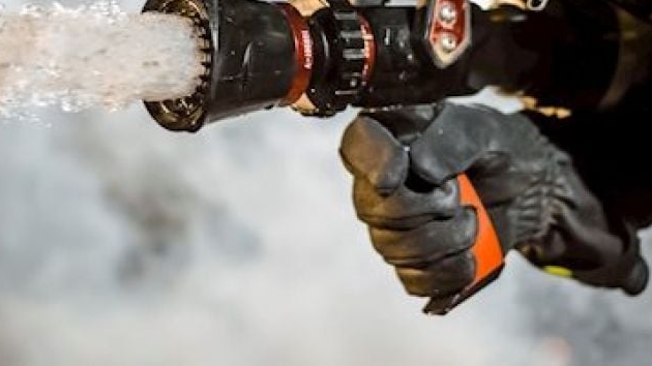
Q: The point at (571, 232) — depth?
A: Close to 149.4 cm.
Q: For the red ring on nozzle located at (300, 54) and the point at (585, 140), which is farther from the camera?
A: The point at (585, 140) is the more distant one.
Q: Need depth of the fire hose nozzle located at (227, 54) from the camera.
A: Roughly 114.4 cm from the viewpoint.
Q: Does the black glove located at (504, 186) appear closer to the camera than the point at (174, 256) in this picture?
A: yep
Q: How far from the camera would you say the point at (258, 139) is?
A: 198.2 cm or so.
